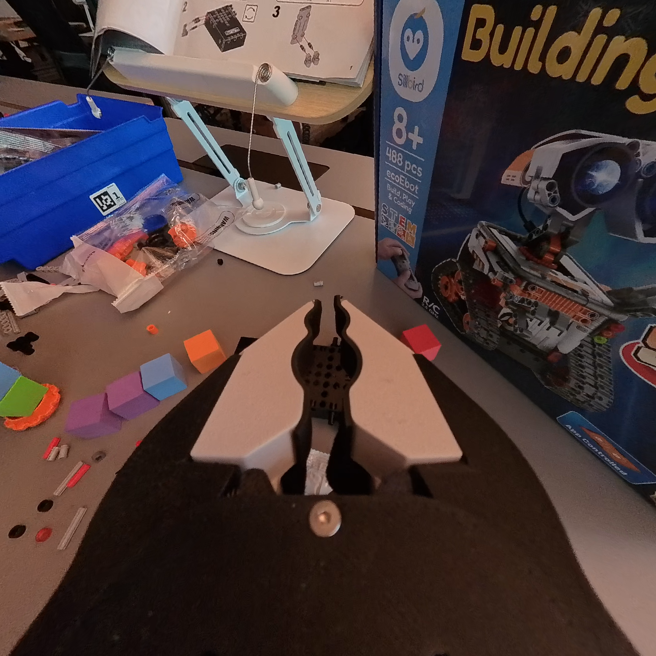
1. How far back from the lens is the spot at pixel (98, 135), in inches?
13.9 in, roughly.
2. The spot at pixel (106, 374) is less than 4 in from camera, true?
Nope.
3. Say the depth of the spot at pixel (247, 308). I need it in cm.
Around 30.3 cm.
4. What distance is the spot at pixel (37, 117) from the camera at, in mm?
Looks like 437 mm.
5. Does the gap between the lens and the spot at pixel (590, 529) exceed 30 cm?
Nope.
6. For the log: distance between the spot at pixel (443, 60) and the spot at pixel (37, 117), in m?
It's about 0.629 m.
